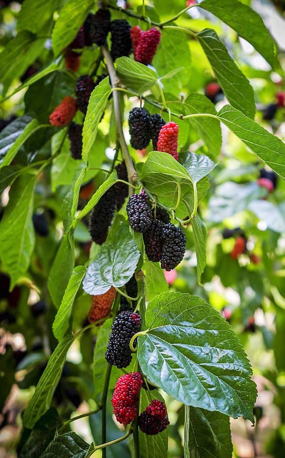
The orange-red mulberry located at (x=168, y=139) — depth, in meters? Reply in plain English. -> Looking through the camera, the orange-red mulberry located at (x=168, y=139) is about 0.330 meters away.
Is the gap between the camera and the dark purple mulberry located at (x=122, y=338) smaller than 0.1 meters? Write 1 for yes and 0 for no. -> 0
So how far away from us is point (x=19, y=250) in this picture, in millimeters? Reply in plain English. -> In camera coordinates, point (x=19, y=250) has a depth of 444 millimeters.
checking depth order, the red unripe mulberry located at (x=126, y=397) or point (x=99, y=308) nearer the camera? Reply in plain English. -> Of the red unripe mulberry located at (x=126, y=397) and point (x=99, y=308), nearest the camera position is the red unripe mulberry located at (x=126, y=397).
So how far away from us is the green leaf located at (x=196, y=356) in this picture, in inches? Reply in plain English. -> Relative to the camera, the green leaf located at (x=196, y=356) sits at a depth of 11.6 inches.
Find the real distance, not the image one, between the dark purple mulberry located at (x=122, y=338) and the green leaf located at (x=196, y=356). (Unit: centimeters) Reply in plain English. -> Taking depth into account, the dark purple mulberry located at (x=122, y=338) and the green leaf located at (x=196, y=356) are 3.4 centimeters apart.
